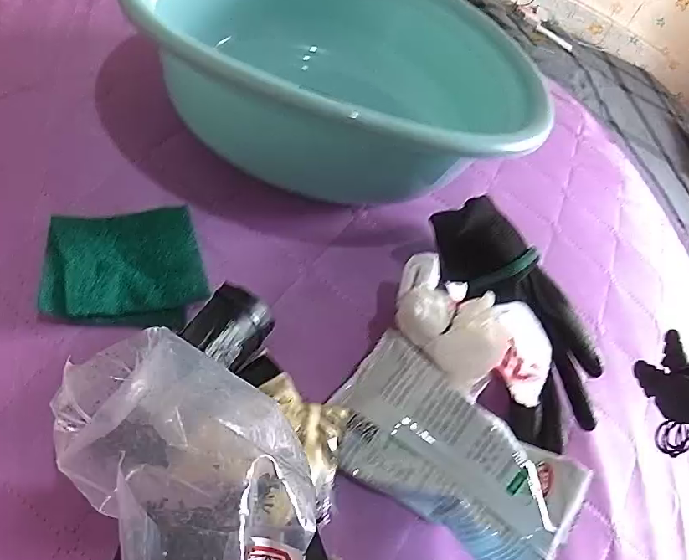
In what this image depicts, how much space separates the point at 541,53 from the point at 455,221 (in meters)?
1.23

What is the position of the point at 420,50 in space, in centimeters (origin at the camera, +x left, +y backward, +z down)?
(-7.2, -39.7, -19.2)

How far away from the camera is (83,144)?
0.28m

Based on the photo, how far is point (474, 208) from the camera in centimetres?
28.1

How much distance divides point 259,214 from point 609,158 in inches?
16.25

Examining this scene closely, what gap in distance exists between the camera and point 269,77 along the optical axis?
8.19 inches

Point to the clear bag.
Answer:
(192, 485)

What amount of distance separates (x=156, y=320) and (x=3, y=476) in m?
0.10

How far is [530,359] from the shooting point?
234 mm

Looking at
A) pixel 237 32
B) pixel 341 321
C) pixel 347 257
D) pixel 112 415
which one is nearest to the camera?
pixel 112 415

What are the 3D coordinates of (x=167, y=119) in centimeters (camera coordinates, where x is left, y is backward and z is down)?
(10.8, -31.4, -11.0)

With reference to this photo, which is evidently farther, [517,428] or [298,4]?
[298,4]

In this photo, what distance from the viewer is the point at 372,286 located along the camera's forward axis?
29.0cm

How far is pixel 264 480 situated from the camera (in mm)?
102

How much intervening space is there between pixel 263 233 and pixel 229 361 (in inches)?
3.78

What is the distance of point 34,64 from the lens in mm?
312

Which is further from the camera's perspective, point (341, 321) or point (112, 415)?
point (341, 321)

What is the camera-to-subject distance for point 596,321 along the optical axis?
341mm
